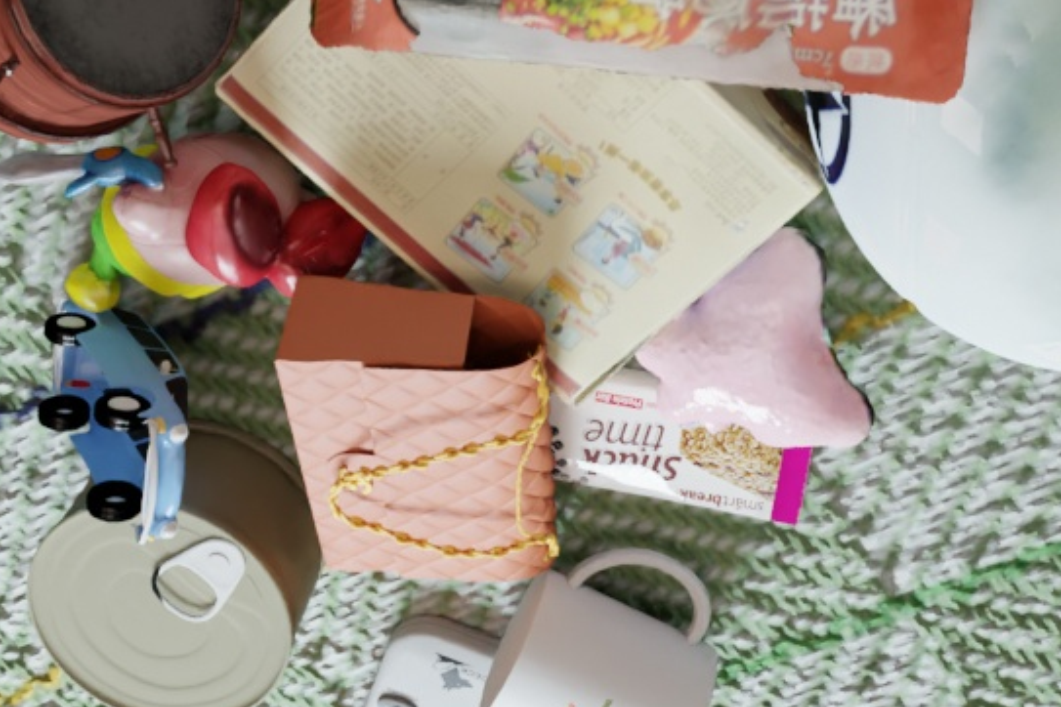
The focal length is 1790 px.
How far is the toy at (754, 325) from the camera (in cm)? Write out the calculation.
Edges: (636, 353), (870, 426)
Actual size ≈ 10.6 cm
Size in pixels = sqrt((870 - 636)^2 + (426 - 353)^2) = 245 px
Distance from the camera = focal length * actual size / size in pixels = 1790 * 10.6 / 245 = 77.4 cm
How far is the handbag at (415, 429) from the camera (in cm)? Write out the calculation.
Edges: (415, 290), (415, 579)
Actual size ≈ 12.6 cm
Size in pixels = 579 - 290 = 289 px
Distance from the camera = focal length * actual size / size in pixels = 1790 * 12.6 / 289 = 78.0 cm
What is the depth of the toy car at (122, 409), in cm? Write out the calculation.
Edges: (112, 311), (112, 522)
Actual size ≈ 9.4 cm
Size in pixels = 522 - 311 = 211 px
Distance from the camera = focal length * actual size / size in pixels = 1790 * 9.4 / 211 = 79.7 cm
